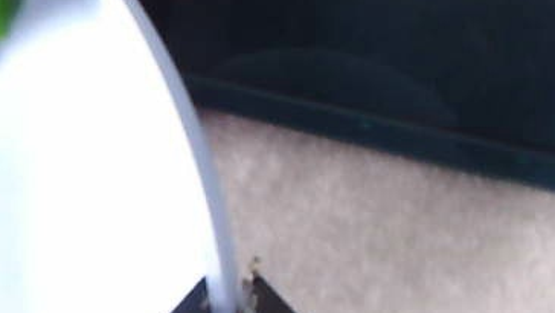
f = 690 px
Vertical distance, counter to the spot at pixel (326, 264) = 0.000 m
